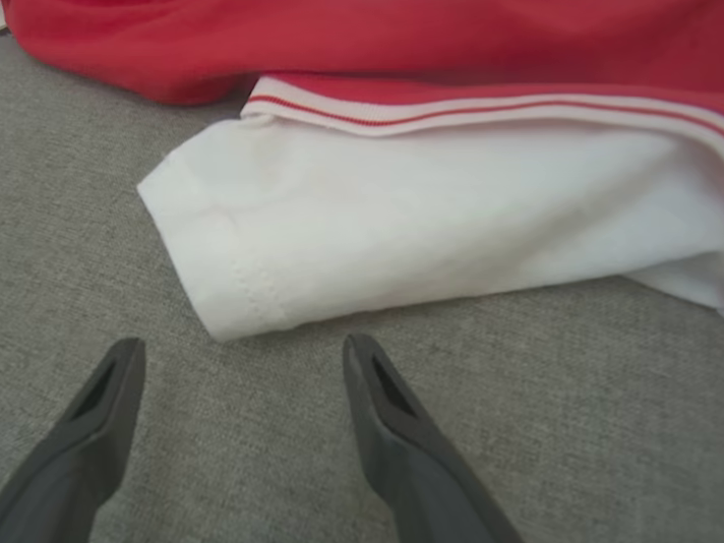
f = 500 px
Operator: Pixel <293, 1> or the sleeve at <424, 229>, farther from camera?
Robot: pixel <293, 1>
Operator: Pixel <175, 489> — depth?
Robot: 9.7 centimetres
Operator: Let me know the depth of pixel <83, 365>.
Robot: 11.5 centimetres
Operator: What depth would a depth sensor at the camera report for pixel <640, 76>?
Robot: 15.3 centimetres
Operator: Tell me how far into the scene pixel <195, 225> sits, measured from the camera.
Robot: 12.7 centimetres
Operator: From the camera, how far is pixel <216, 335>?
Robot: 11.4 centimetres
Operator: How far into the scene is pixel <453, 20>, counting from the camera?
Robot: 15.4 centimetres
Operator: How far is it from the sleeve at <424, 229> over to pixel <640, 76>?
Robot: 7.7 centimetres
